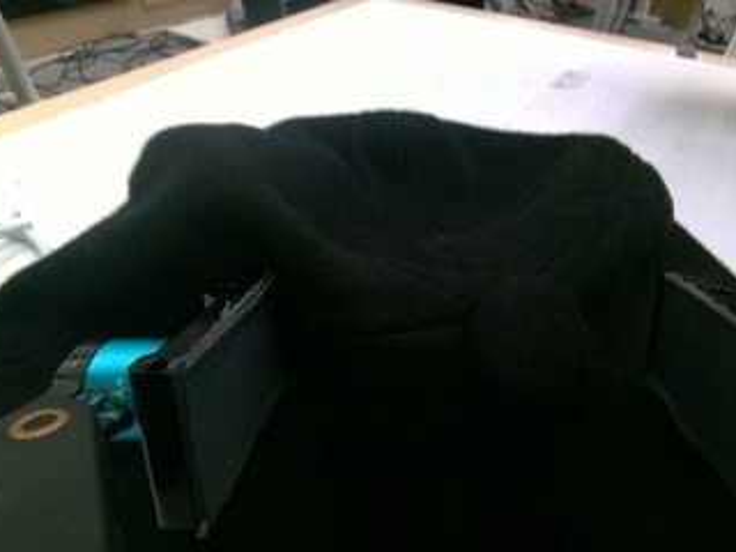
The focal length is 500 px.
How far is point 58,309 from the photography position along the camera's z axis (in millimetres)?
103

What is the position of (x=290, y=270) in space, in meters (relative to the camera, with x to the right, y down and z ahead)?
(-0.014, -0.001, 0.096)

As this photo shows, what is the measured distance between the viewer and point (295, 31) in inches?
21.01

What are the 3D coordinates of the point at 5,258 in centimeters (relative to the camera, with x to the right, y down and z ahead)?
(-17.4, -0.8, 25.9)

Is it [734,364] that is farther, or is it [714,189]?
[714,189]

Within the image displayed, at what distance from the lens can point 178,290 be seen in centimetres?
10.0

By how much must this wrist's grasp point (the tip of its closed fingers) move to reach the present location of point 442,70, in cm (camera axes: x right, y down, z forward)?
(4.9, -19.7, 34.2)

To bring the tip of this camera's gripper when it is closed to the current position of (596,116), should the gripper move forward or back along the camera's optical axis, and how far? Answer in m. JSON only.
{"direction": "forward", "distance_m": 0.269}

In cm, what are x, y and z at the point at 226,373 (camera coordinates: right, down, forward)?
(-2.2, 1.5, 7.9)

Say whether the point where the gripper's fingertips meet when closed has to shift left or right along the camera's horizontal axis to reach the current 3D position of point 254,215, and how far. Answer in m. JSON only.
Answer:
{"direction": "left", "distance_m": 0.042}

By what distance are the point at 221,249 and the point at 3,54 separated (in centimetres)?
211.7

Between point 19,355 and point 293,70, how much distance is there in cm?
39.9

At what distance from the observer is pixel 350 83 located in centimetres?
42.8

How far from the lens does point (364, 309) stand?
0.09 meters

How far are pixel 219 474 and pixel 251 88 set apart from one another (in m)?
0.39

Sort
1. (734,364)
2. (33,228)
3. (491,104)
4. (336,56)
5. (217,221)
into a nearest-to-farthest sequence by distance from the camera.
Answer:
(734,364) < (217,221) < (33,228) < (491,104) < (336,56)

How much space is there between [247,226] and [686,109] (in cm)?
43.9

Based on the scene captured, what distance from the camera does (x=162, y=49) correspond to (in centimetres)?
247.1

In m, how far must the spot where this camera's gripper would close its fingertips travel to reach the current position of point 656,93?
0.42

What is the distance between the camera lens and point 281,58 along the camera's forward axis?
0.47 metres

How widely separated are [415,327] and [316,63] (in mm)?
430

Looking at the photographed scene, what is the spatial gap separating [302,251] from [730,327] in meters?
0.07

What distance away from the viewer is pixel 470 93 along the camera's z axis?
41.3 cm

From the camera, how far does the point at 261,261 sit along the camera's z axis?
97 millimetres

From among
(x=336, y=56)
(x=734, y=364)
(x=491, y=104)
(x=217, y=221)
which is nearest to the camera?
(x=734, y=364)

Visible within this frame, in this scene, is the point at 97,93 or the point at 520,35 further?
the point at 520,35

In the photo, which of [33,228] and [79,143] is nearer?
[33,228]
